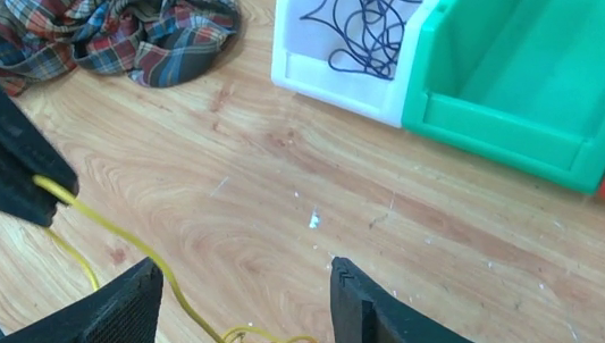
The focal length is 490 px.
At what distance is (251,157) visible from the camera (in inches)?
16.02

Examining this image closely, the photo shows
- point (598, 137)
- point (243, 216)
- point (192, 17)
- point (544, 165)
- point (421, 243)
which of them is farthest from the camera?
point (192, 17)

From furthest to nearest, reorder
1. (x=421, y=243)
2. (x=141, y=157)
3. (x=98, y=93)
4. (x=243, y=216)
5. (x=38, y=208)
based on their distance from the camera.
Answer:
(x=98, y=93)
(x=141, y=157)
(x=243, y=216)
(x=421, y=243)
(x=38, y=208)

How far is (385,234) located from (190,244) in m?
0.154

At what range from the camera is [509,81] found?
0.361 m

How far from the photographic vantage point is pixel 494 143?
0.302 meters

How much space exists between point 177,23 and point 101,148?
0.149m

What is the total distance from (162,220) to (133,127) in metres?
0.125

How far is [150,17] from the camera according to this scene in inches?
19.89

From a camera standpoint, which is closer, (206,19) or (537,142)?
(537,142)

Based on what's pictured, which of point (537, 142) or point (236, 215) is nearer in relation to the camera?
point (537, 142)

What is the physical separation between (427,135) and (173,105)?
0.851 ft

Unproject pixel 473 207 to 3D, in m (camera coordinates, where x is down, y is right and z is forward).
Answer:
(0.024, 0.110, 0.322)

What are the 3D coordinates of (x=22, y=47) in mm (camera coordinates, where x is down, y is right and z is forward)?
(-138, -312, 529)

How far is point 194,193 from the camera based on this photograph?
0.408m

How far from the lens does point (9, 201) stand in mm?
111

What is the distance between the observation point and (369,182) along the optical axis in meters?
0.357

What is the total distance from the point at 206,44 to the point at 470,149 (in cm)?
26.8

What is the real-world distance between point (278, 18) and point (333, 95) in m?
0.074

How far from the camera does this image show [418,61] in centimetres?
31.7

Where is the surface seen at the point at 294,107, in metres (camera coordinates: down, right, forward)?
(-0.054, -0.008, 0.421)

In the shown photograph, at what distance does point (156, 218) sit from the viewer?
1.337 ft

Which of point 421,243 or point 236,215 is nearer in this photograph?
point 421,243
